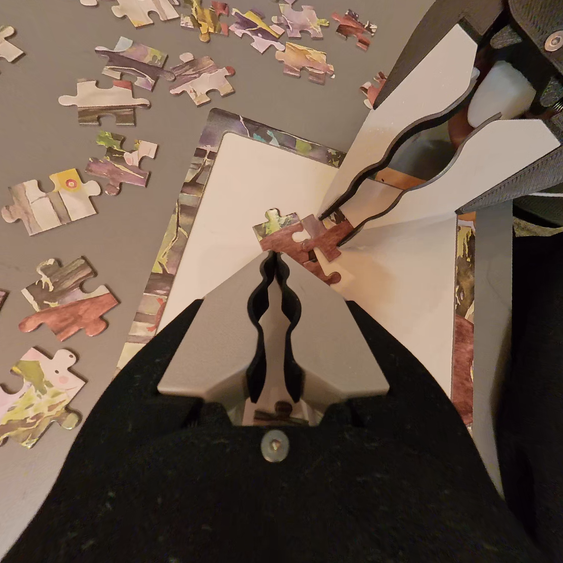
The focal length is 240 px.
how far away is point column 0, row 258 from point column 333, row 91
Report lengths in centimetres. 24
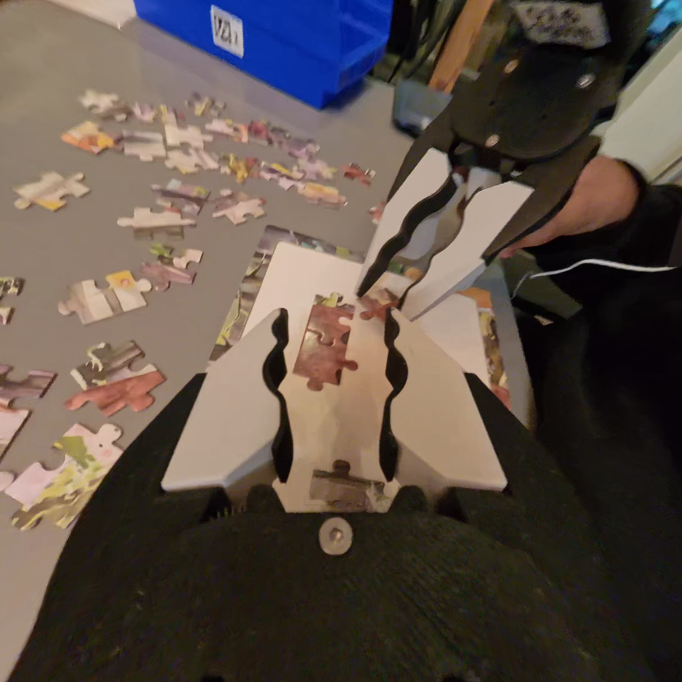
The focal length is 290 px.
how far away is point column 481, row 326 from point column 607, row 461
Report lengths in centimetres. 12
